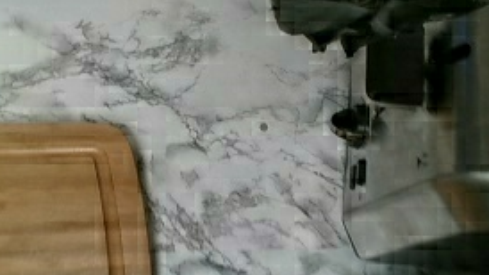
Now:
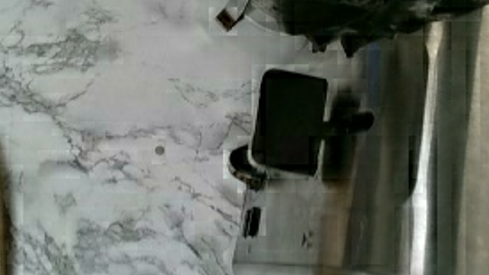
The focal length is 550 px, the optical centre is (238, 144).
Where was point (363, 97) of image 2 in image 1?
[454, 37]
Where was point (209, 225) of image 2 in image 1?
[315, 189]
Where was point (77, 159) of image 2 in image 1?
[195, 141]
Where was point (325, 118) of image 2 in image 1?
[426, 59]
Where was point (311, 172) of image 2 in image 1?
[419, 102]
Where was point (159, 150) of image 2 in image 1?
[263, 127]
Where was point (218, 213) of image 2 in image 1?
[321, 177]
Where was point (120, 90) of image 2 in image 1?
[224, 78]
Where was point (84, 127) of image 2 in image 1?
[198, 113]
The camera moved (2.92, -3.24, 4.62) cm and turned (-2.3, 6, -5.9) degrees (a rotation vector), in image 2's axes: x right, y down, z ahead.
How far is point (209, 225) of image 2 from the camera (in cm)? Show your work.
Same point in image 1: (315, 189)
Lens distortion: small
Corrected for the turn = (315, 189) rotated by (2.3, -6, 5.9) degrees = (253, 171)
Shift in y = 171 - 225 = -54 px
Pixels from centre = 171 - 144 = 27 px
Depth = (focal length · move down - pixels from centre · move ahead) / shift = (550 · (-3.24) - 27 · 4.62) / (-54) = (-1782 - 124.74) / (-54) = -1906.74 / (-54) = 35.3 cm
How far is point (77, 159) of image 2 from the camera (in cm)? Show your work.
Same point in image 1: (195, 141)
Lens distortion: small
Corrected for the turn = (195, 141) rotated by (2.3, -6, 5.9) degrees = (138, 111)
Shift in x = 138 - 77 = 61 px
Pixels from centre = 138 - 238 = -100 px
Depth = (focal length · move right - pixels from centre · move ahead) / shift = (550 · 2.92 - (-100) · 4.62) / 61 = (1606 - (-462)) / 61 = 2068 / 61 = 33.9 cm
